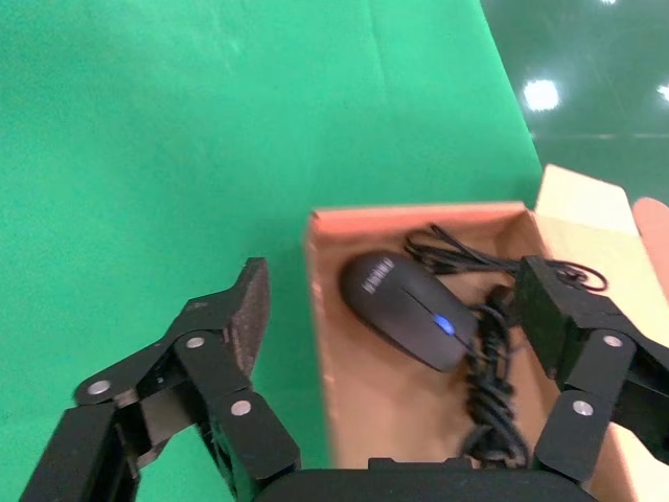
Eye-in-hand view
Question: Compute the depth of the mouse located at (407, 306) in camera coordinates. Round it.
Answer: about 13 inches

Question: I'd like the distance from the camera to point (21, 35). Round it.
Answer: about 15 inches

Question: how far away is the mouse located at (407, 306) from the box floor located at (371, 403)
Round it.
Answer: about 3 inches

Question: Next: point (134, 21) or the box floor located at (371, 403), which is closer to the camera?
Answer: the box floor located at (371, 403)

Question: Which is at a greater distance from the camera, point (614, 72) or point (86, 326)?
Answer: point (614, 72)

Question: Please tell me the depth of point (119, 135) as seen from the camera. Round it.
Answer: about 14 inches

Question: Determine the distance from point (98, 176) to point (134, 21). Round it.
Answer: about 6 inches

